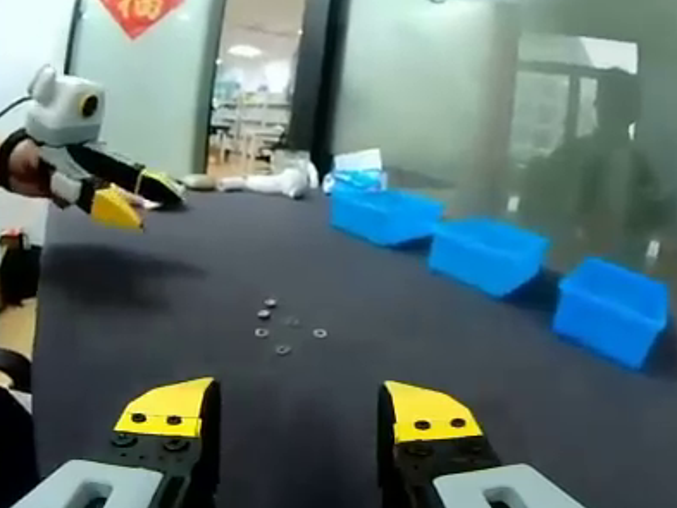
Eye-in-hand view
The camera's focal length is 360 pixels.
The camera sees the point at (x=173, y=185) at a depth of 337 mm.
The distance from the camera to the point at (x=471, y=207) is 702 mm.
The range from the camera to the point at (x=336, y=264) is 417 mm.
The point at (x=61, y=171) has a depth from the camera of 242 mm.
The depth of the point at (x=510, y=147) is 612 mm.
The point at (x=336, y=264) and the point at (x=61, y=171) sit about 304 mm from each other.
